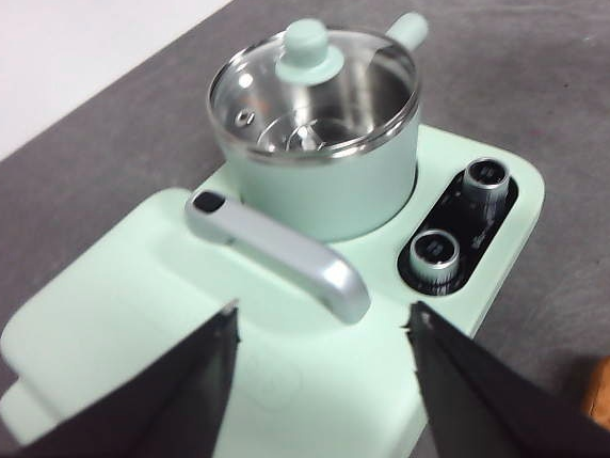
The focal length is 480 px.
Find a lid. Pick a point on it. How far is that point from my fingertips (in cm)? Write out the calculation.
Where the fingertips would meet: at (327, 318), depth ≈ 12.3 cm
Lid: at (319, 83), depth ≈ 35.1 cm
Ahead = object depth - fingertip depth = 35.1 - 12.3 = 22.8 cm
Right of the fingertips ≈ -0.4 cm
Down from the fingertips ≈ -11.6 cm
Straight-line distance = √(ahead² + right² + down²) = √(22.8² + (-0.4)² + (-11.6)²) = 25.6 cm
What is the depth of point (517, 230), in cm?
35.5
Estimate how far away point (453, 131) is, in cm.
52.1
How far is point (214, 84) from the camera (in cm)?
37.4
